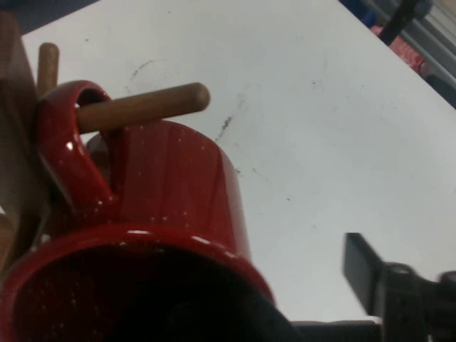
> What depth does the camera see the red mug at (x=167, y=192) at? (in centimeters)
15.8
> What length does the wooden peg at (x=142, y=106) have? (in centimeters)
4.6
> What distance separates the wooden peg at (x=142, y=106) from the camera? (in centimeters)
13.8
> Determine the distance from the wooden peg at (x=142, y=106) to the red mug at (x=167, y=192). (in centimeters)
3.5
